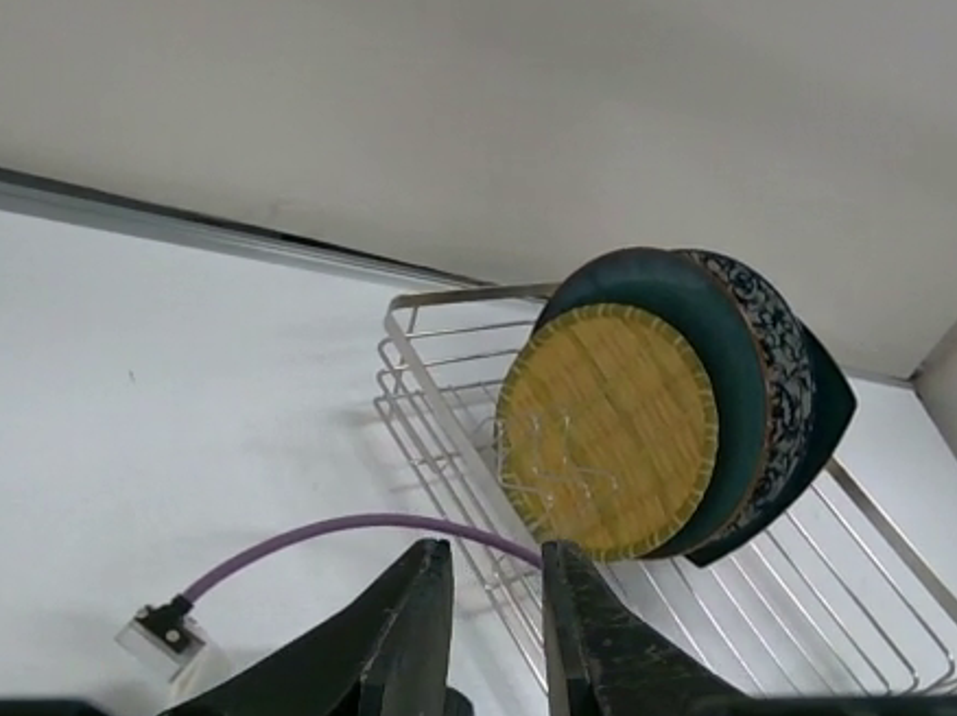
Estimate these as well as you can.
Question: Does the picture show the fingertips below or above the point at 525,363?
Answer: below

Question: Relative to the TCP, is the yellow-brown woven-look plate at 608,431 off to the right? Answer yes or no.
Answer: yes

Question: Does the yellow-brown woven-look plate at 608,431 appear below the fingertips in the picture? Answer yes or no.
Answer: no

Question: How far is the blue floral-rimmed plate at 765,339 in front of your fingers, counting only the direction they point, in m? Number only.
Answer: 0.314

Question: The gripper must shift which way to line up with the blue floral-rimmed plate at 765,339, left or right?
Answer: right

